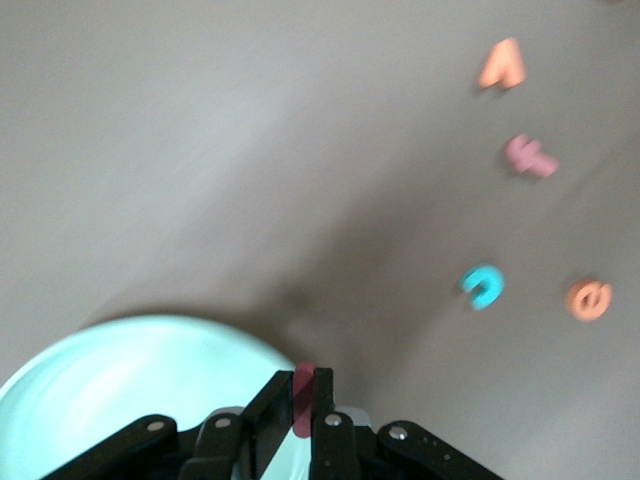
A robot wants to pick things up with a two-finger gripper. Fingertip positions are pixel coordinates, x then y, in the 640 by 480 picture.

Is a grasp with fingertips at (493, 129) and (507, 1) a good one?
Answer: Yes

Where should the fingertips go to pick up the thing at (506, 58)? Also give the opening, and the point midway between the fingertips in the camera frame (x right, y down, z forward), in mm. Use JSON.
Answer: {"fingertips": [[485, 28], [512, 106]], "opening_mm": 47, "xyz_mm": [102, -102, 223]}

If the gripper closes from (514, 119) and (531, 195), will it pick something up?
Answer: Yes

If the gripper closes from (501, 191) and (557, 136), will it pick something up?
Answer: Yes

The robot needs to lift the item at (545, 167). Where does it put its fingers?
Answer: [[509, 124], [538, 191]]

